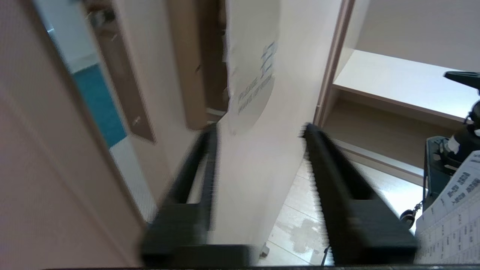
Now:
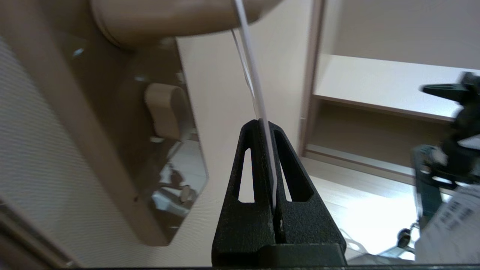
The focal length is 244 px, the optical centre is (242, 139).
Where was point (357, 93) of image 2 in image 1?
[375, 87]
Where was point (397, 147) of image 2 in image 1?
[406, 147]
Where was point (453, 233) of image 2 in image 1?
[457, 204]
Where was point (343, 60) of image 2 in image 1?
[363, 55]
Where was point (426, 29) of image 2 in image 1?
[452, 32]
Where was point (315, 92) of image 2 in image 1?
[333, 81]
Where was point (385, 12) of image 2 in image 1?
[413, 10]
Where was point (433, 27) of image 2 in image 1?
[460, 30]
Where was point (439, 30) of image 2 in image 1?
[465, 34]
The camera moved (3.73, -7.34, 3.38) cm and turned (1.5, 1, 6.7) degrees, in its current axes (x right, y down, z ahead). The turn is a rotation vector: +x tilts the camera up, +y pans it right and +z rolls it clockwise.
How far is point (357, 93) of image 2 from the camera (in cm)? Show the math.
Same point in image 1: (375, 87)
Lens distortion: small
With the camera's turn undone = (375, 87) rotated by (-1.5, -1, -6.7) degrees = (362, 79)
Parallax in y = 79 - 93 = -14 px
Pixels from centre = 79 - 139 = -60 px
Depth = (focal length × move down - pixels from centre × move ahead) / parallax = (244 × (-7.34) - (-60) × 3.38) / (-14) = (-1790.96 - (-202.8)) / (-14) = -1588.16 / (-14) = 113.4 cm
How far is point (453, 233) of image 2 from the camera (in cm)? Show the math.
Same point in image 1: (457, 204)
Lens distortion: small
With the camera's turn undone = (457, 204) rotated by (-1.5, -1, -6.7) degrees = (457, 185)
Parallax in y = 185 - 233 = -48 px
Pixels from centre = 185 - 139 = 46 px
Depth = (focal length × move down - pixels from centre × move ahead) / parallax = (244 × (-7.34) - 46 × 3.38) / (-48) = (-1790.96 - 155.48) / (-48) = -1946.44 / (-48) = 40.6 cm
